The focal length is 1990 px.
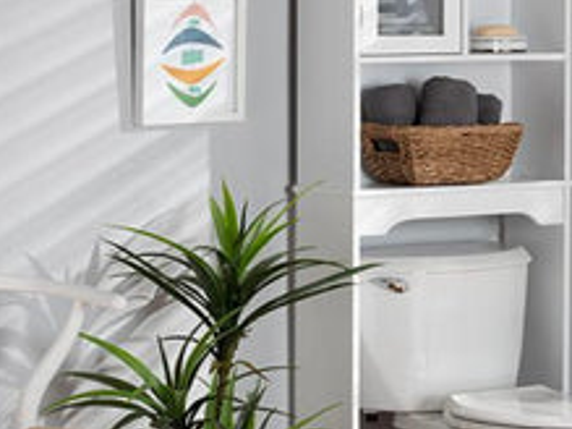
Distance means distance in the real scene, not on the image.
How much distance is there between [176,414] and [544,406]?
0.82 m

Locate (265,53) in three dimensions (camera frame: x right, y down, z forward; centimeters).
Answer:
(-5, -36, 454)

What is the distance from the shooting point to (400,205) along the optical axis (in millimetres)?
4495

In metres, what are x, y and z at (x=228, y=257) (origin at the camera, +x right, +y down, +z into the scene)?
(-0.12, 0.09, 4.26)

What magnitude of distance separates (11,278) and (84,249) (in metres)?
0.26

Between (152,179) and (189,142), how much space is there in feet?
0.39

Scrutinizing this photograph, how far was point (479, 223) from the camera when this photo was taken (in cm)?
491

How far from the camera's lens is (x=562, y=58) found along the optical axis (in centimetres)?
470

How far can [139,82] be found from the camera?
4339 millimetres

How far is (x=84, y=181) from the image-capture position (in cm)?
433

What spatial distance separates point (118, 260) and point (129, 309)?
0.12 m

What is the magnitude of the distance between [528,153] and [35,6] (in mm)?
1361

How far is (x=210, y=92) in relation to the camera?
4436 millimetres

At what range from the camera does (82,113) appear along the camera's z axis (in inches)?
170

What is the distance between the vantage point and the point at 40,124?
426cm

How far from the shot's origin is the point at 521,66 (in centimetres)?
493

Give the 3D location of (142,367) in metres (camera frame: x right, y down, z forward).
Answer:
(-0.29, 0.31, 4.11)

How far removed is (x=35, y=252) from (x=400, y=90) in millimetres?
907
